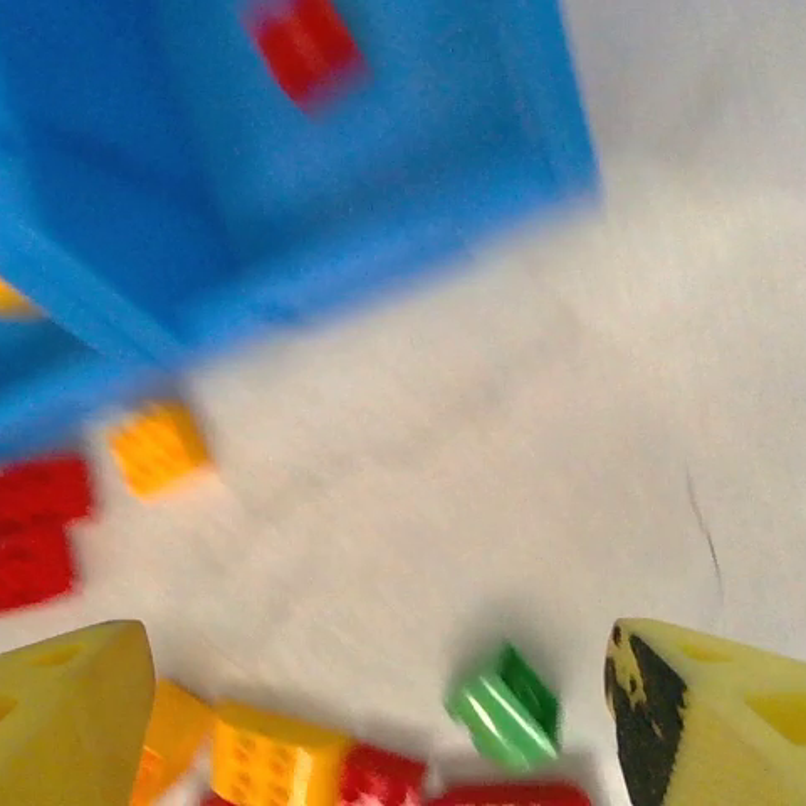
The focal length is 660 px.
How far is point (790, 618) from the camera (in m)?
0.219
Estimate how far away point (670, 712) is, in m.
0.074
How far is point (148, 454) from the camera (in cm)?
27.7
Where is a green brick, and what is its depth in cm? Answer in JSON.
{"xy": [504, 706], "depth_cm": 22.1}
